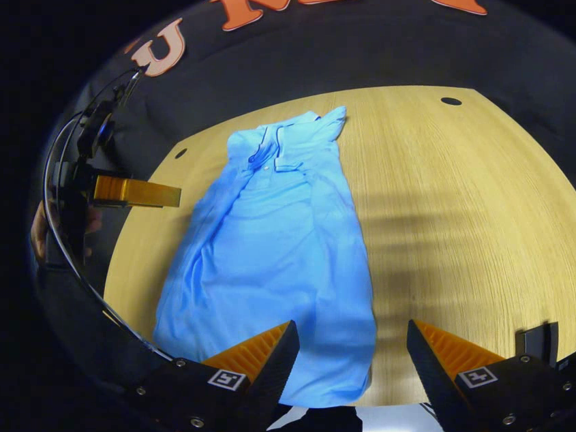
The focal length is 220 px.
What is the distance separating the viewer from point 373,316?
16.4 cm

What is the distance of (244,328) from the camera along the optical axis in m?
0.209

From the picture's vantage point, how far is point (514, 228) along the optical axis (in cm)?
14.4

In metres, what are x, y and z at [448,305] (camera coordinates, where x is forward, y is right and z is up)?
(0.141, 0.139, -0.092)

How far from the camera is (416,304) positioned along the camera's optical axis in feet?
0.514

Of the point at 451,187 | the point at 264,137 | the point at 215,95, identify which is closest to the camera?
the point at 451,187

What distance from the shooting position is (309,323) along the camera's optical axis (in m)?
0.185

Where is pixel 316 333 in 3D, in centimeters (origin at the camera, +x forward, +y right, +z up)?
(17.5, 2.0, -12.2)

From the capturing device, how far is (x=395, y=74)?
429mm

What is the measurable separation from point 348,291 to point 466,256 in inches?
5.02

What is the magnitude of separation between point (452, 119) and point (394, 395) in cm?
50.6

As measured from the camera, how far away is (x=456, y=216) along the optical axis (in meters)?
0.190

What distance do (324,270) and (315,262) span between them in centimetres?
1.4

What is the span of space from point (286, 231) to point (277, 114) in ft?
1.471

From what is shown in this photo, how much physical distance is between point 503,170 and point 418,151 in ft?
0.454

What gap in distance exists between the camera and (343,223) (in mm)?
235

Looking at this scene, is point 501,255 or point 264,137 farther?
point 264,137

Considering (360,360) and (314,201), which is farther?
(314,201)

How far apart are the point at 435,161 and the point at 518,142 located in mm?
211

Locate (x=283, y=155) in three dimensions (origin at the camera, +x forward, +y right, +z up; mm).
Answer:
(364, -12, 116)

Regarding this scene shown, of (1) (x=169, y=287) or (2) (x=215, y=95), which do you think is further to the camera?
(2) (x=215, y=95)

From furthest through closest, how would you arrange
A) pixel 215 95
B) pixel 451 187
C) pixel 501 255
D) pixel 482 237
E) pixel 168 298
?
pixel 215 95 → pixel 168 298 → pixel 451 187 → pixel 482 237 → pixel 501 255

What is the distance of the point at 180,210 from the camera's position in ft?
1.396
